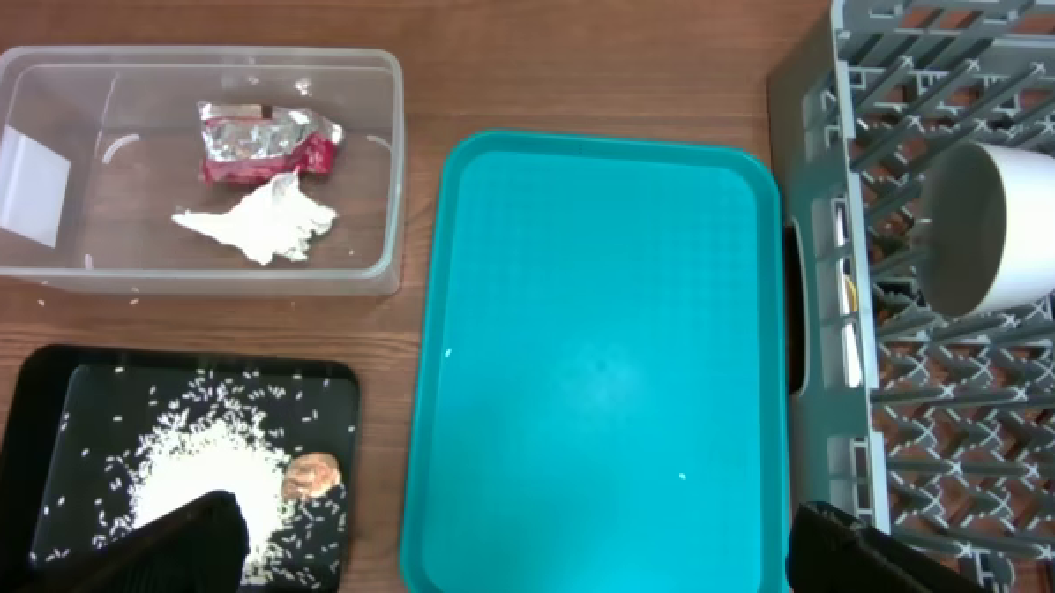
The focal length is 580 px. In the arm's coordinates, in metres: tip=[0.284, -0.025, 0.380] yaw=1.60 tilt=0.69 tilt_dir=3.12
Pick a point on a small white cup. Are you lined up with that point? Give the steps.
Small white cup: at (1001, 202)
Going straight down, the gripper lands at: (498, 468)
Gap right in the image ≈ 0.293 m
Gap up in the image ≈ 0.157 m
Image right, in the arm's axes = (cos(yaw), sin(yaw)) = (cos(1.60), sin(1.60)) = (-0.029, 1.000)
Image up, in the arm's axes = (-sin(yaw), cos(yaw)) = (-1.000, -0.029)
Move = gap right × image right + gap up × image up = 0.293 × (-0.029, 1.000) + 0.157 × (-1.000, -0.029) = (-0.165, 0.288) m
Goal = tip + move = (0.284, -0.025) + (-0.165, 0.288) = (0.119, 0.263) m
Distance to move = √((-0.165)² + 0.288²) = 0.332 m
Lined up (within 0.02 m)? 0.332 ≥ 0.02, so no
